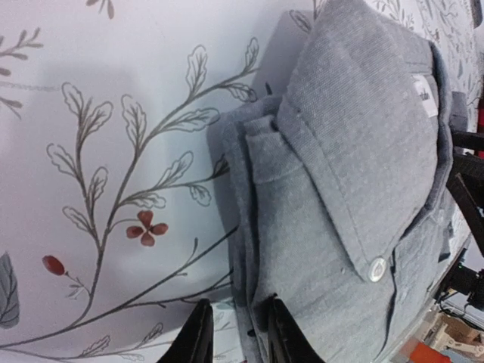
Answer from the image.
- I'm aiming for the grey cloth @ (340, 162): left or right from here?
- right
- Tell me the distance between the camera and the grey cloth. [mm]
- 76 millimeters
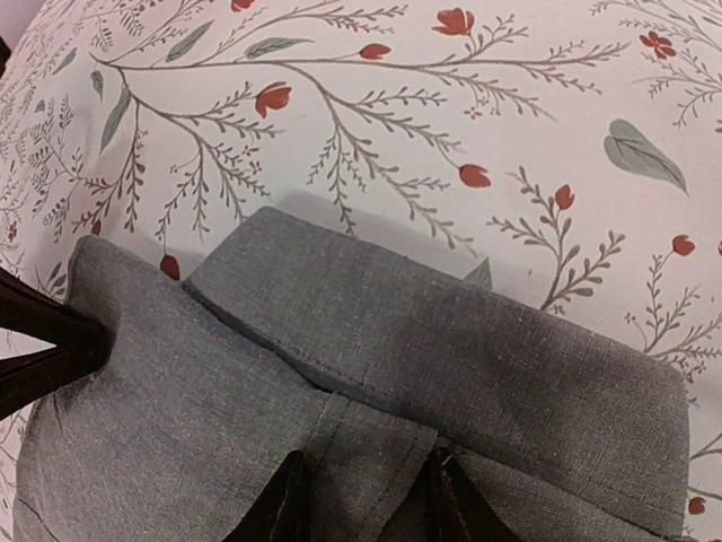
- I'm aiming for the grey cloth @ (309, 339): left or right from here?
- left
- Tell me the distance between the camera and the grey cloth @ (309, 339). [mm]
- 101 millimeters
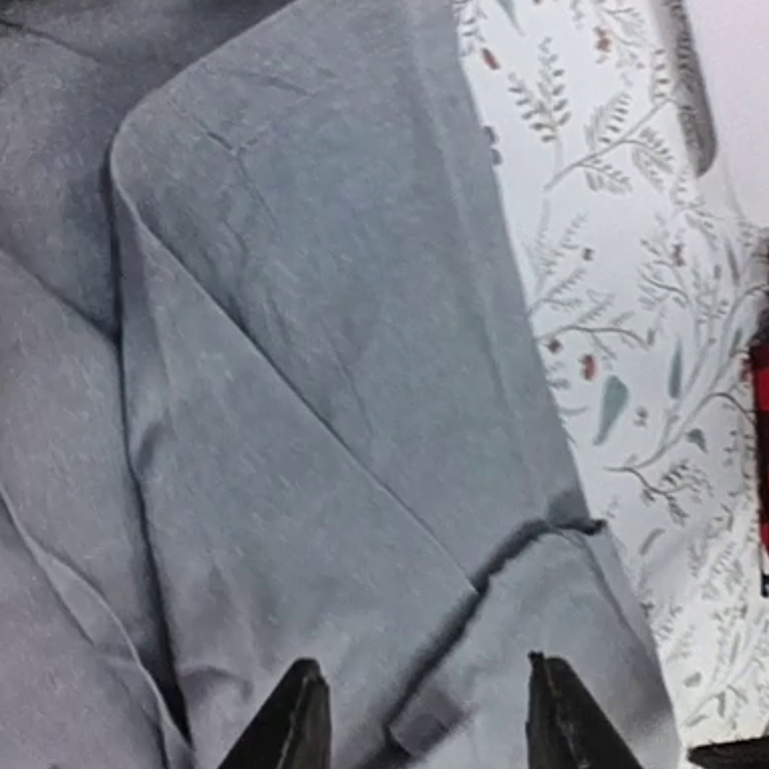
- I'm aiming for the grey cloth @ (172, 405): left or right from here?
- left
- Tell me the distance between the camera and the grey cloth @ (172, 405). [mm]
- 153 millimeters
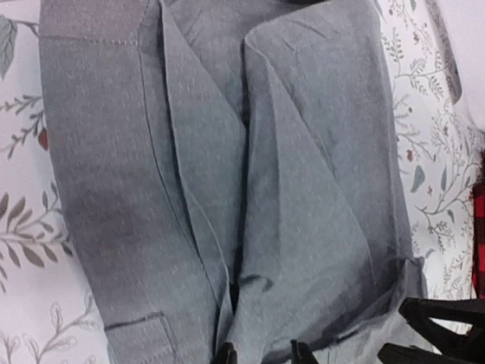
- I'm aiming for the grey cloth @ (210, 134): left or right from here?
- left
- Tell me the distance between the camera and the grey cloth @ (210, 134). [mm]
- 140 millimeters
